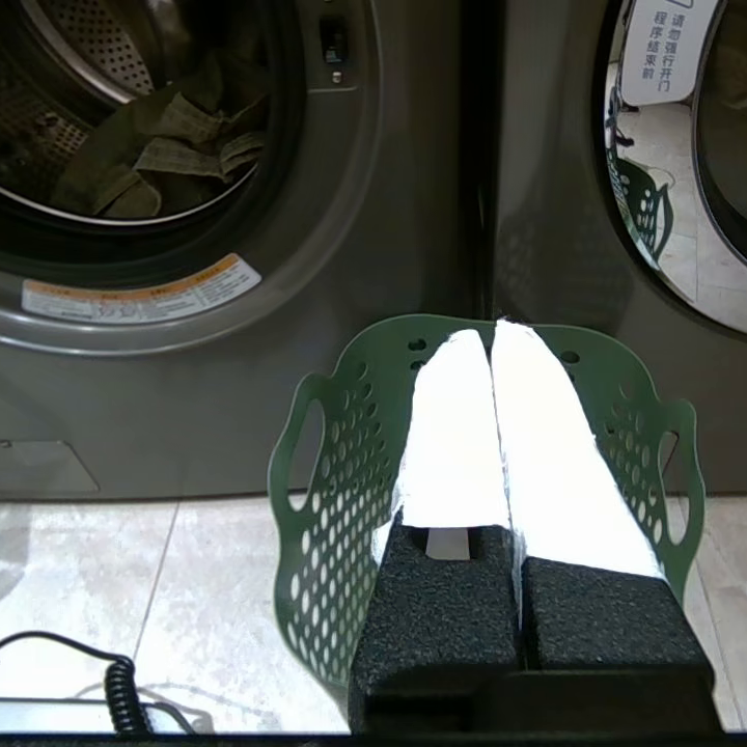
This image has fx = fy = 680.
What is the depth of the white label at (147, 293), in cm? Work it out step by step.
Real size ≈ 23.9 cm
Endpoints: (24, 309), (261, 279)
Apparent size = √((261 - 24)² + (309 - 279)²) = 239 px
Distance from the camera = focal length × real size / apparent size = 680 × 23.9 / 239 = 68.0 cm
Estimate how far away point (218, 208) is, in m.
0.679
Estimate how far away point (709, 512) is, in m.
0.866
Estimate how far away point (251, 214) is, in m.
0.606
